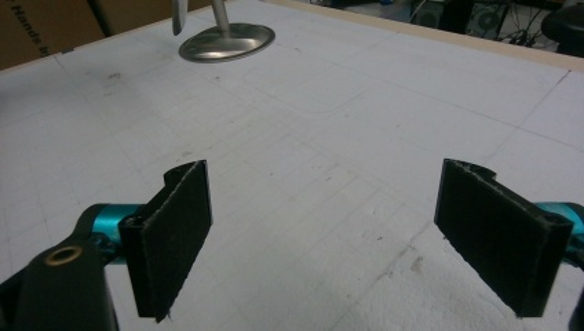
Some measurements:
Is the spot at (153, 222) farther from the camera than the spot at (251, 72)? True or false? false
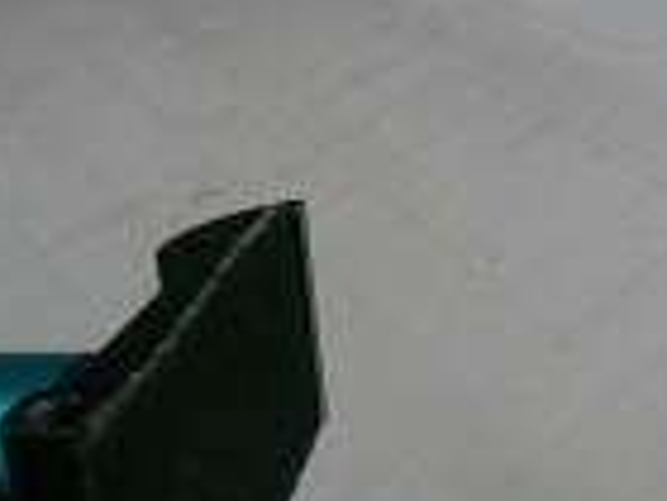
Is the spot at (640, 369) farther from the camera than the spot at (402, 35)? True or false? false
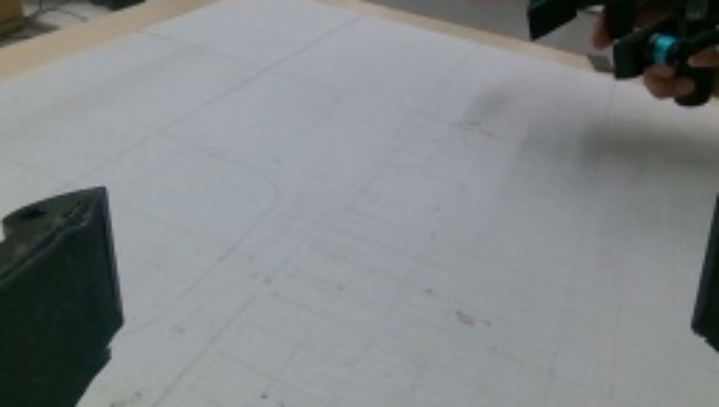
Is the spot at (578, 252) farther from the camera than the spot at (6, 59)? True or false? false
